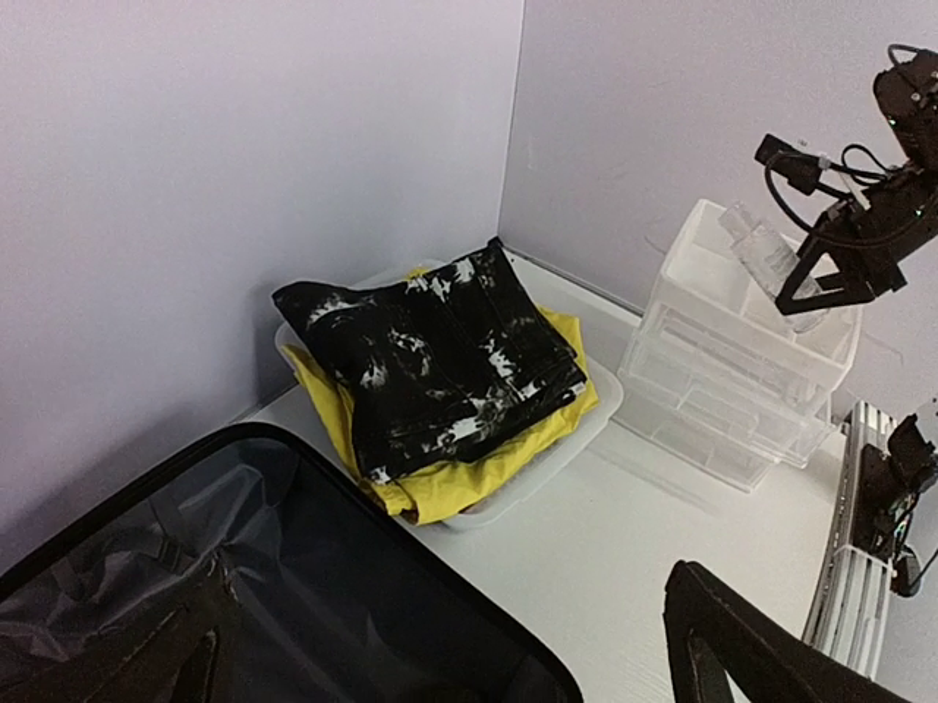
Query: Would tapping the small bottle at (759, 248) from the left move it closer to the middle of the image? Answer in JSON.
Result: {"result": "no"}
Query: To get the small bottle at (759, 248) out of the picture by the shortest sideways route, do I slide it right or left? Answer in JSON.
Result: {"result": "right"}
